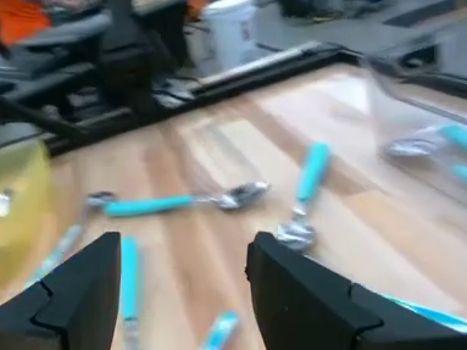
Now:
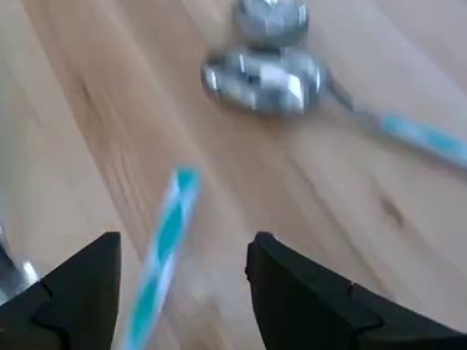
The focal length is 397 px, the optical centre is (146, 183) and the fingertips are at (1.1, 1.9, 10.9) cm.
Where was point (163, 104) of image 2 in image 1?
[225, 280]
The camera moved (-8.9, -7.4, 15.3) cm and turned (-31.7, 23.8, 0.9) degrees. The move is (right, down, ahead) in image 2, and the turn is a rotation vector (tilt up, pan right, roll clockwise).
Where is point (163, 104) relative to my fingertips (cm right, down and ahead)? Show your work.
Match in image 1: (225, 280)
Lens distortion: small
Without the rotation = (225, 280) rotated by (31.7, -23.8, -0.9) degrees = (53, 51)
Parallax in x = 53 - 163 = -110 px
Pixels from centre = 53 - 146 = -93 px
Depth = (focal length · move right - pixels from centre · move ahead) / parallax = (397 · (-8.9) - (-93) · 15.3) / (-110) = (-3533.3 - (-1422.9)) / (-110) = -2110.4 / (-110) = 19.2 cm
Right of the camera = (x - centre x) · depth / focal length = (163 - 146) · 19.2 / 397 = 0.8 cm
Down from the camera = (y - centre y) · depth / focal length = (104 - 183) · 19.2 / 397 = -3.8 cm
Offset = (right, down, depth) - fingertips = (0.8, -3.8, 19.2) - (1.1, 1.9, 10.9) = (-0.3, -5.7, 8.3) cm
Between the fingers? no
